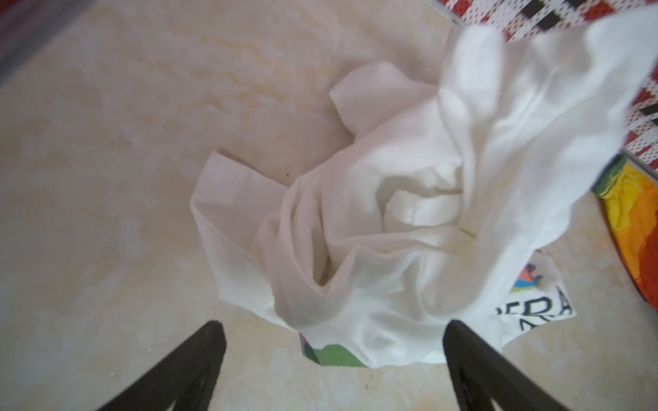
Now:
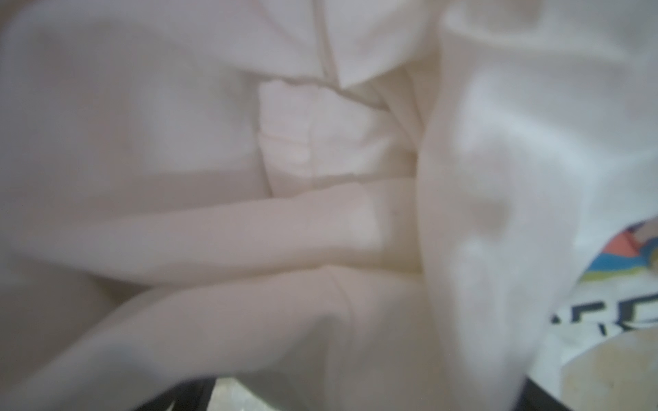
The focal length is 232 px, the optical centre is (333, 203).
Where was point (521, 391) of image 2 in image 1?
on the gripper
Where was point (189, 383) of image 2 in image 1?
on the gripper
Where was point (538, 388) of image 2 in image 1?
on the gripper
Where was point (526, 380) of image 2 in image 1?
on the gripper
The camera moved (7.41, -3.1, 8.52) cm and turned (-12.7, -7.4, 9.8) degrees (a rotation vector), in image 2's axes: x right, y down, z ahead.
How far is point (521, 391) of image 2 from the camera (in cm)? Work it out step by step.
Same point in image 1: it moves with the camera, so can't triangulate
Estimated depth ≈ 6.0 cm
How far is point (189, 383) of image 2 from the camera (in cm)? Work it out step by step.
Same point in image 1: it moves with the camera, so can't triangulate
Estimated depth ≈ 7.4 cm
